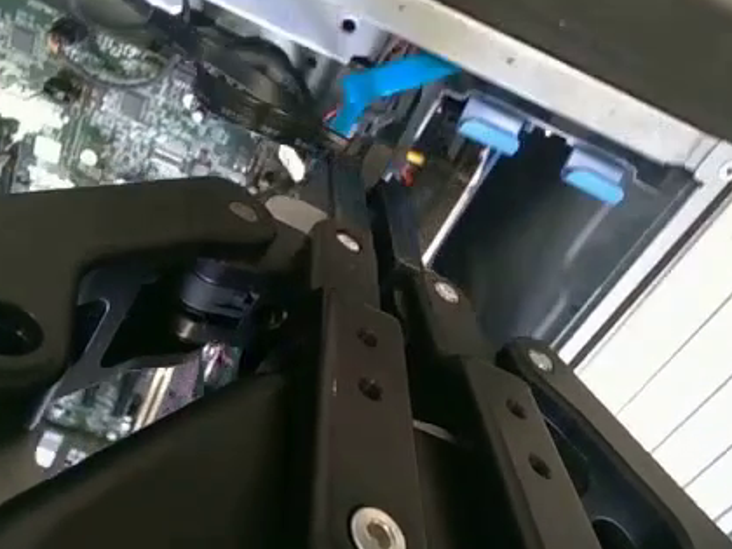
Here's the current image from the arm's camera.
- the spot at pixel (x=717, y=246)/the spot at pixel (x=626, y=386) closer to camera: the spot at pixel (x=717, y=246)
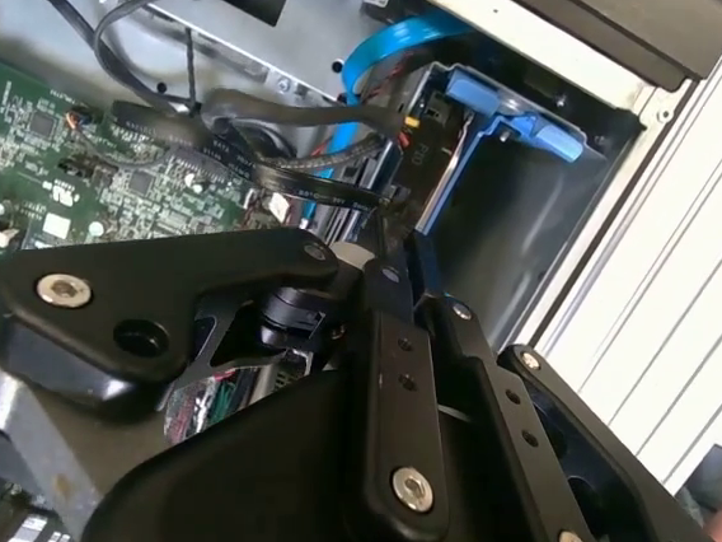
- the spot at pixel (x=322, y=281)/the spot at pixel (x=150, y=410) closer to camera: the spot at pixel (x=150, y=410)
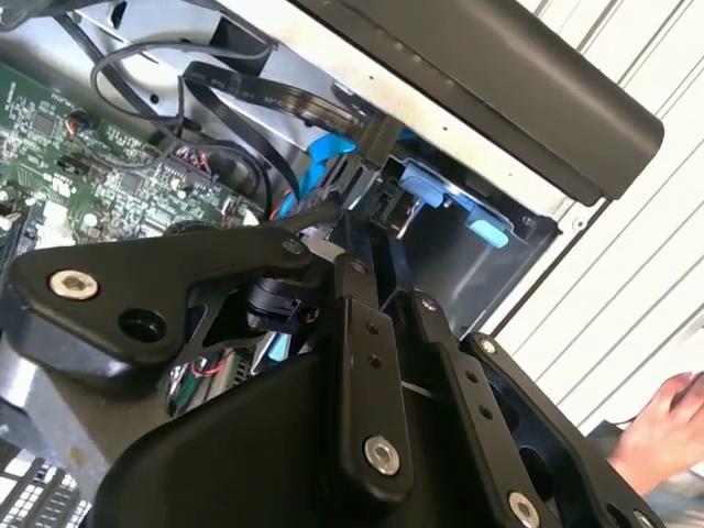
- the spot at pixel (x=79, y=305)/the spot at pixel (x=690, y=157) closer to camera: the spot at pixel (x=79, y=305)
